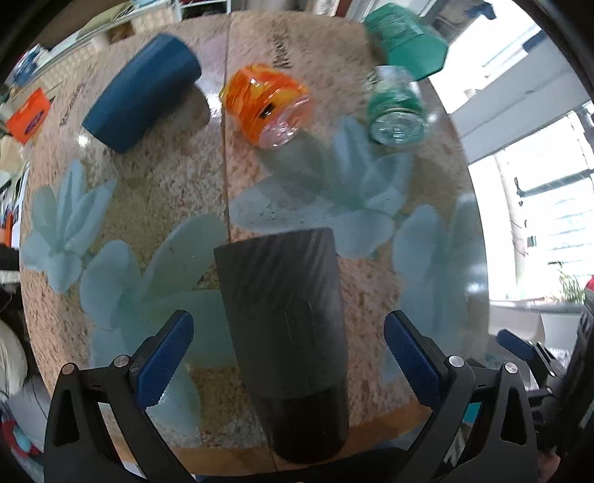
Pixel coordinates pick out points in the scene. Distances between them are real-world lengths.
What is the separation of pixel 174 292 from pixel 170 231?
0.051 m

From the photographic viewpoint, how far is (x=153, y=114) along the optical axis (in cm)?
16.0

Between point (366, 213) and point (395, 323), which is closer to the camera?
point (395, 323)

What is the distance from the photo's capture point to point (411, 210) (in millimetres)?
213

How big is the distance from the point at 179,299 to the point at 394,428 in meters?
0.281

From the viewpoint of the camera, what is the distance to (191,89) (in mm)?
188

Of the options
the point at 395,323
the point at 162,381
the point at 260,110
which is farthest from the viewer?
the point at 260,110

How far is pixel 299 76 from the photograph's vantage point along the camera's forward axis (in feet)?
0.684

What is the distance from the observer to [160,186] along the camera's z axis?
176 mm

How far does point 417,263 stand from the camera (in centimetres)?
20.9

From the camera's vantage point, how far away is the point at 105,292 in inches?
6.26

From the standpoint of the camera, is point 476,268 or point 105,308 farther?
point 476,268

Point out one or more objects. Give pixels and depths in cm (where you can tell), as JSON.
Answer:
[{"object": "orange box", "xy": [29, 115]}, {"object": "orange glass jar", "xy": [269, 104]}, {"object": "glass-topped table", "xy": [371, 297]}, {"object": "blue cup", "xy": [143, 93], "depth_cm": 13.3}, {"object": "teal hexagonal container", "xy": [407, 39]}, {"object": "dark cup", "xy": [286, 334]}]

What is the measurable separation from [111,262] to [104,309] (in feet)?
0.153

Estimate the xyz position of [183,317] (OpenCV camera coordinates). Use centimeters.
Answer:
(-5.4, 3.5, 10.1)

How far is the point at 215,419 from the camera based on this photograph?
16.4 centimetres

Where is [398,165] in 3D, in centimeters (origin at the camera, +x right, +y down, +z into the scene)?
(11.5, -8.8, 21.6)

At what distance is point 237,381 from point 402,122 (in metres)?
0.277
